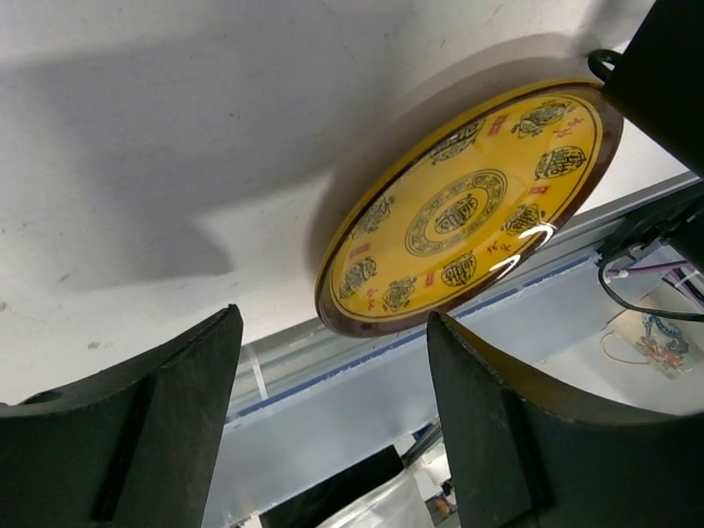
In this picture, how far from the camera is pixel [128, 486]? 2.9 in
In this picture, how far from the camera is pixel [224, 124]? 4.4 in
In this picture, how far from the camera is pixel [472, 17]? 4.8 in
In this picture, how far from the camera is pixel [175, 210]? 5.0 in
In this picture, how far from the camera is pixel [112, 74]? 3.5 in
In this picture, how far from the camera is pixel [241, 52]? 3.9 in
